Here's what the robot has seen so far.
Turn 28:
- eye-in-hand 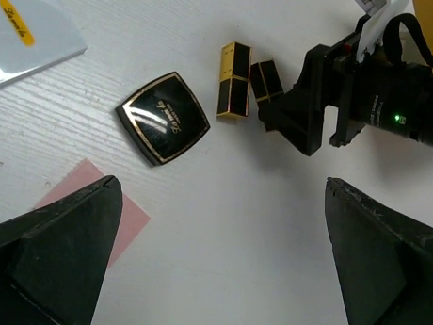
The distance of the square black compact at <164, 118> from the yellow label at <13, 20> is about 132 millimeters.
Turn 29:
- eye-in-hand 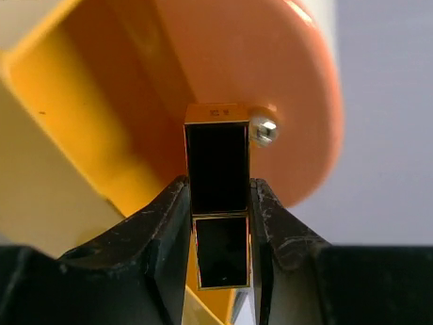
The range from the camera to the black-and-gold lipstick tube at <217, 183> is 144 millimeters.
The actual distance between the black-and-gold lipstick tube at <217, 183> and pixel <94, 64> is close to 142 millimeters.
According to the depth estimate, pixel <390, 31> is 547 millimeters from the camera.
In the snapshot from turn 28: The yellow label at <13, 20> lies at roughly 271 millimeters from the camera.
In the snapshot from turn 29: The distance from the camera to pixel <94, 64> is 239 millimeters.
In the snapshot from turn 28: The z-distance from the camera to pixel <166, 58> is 343 millimeters.
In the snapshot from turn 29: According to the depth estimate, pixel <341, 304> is 32 millimeters from the camera.
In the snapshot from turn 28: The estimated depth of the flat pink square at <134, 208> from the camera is 311 millimeters.
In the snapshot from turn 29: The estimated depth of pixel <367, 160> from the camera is 623 millimeters.
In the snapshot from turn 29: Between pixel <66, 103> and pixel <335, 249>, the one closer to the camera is pixel <335, 249>.
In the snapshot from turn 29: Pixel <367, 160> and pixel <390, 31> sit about 214 millimeters from each other.
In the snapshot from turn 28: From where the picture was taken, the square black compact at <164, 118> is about 317 millimeters away.
